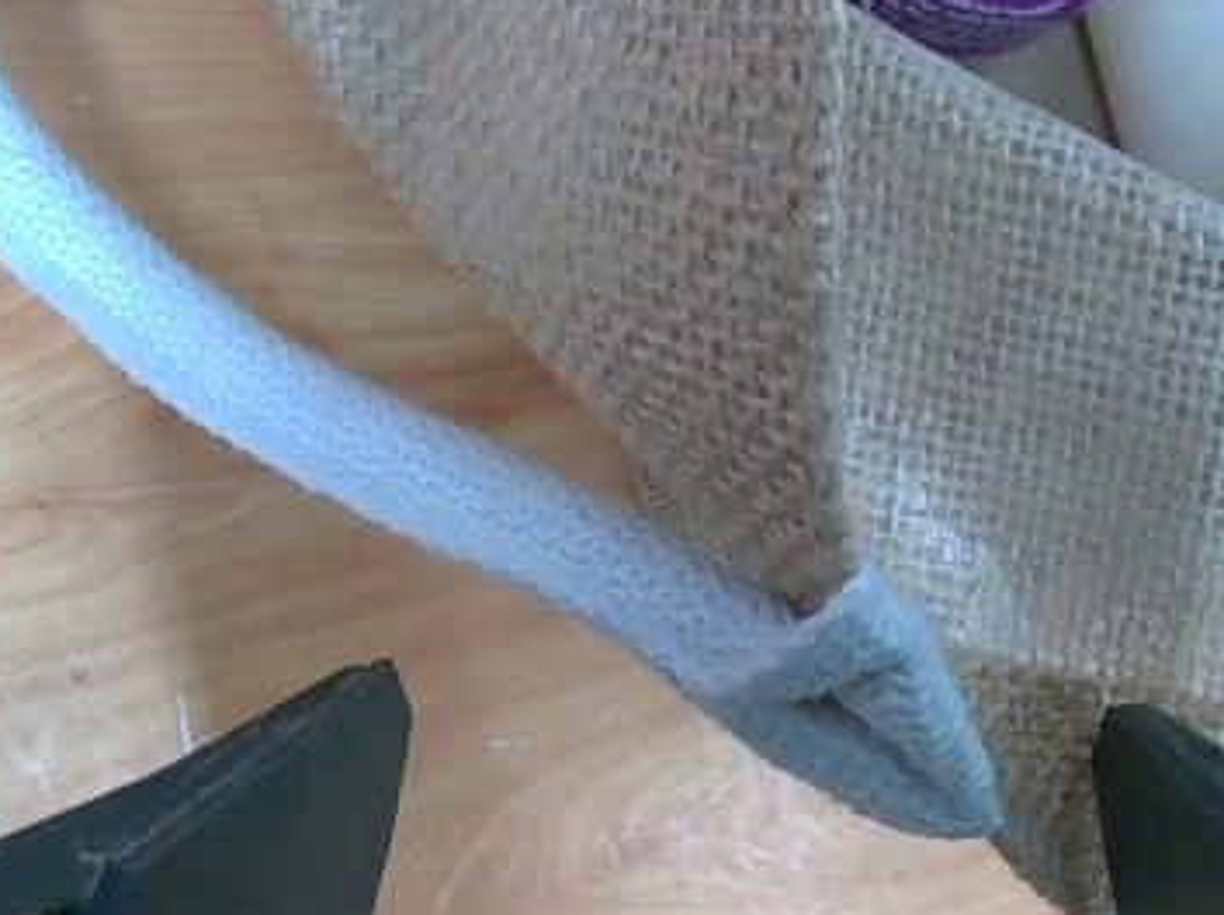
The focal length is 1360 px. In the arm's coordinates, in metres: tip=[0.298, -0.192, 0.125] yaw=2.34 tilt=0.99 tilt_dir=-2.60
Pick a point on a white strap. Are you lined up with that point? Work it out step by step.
White strap: at (844, 694)
Going straight down, the gripper lands at: (745, 717)
Error right in the image: about -0.007 m, ignoring height (the point only appears right of the landing spot because of the viewpoint)
Error up in the image: about 0.004 m
Image right, in the arm's axes = (cos(yaw), sin(yaw)) = (cos(2.34), sin(2.34)) = (-0.696, 0.718)
Image up, in the arm's axes = (-sin(yaw), cos(yaw)) = (-0.718, -0.696)
Move = error right * image right + error up * image up = -0.007 * (-0.696, 0.718) + 0.004 * (-0.718, -0.696) = (0.002, -0.008) m
Target = tip + move = (0.298, -0.192) + (0.002, -0.008) = (0.300, -0.200) m
Length of the move = sqrt(0.002^2 + (-0.008)^2) = 0.008 m
Lined up (within 0.02 m)? 0.008 < 0.02, so yes
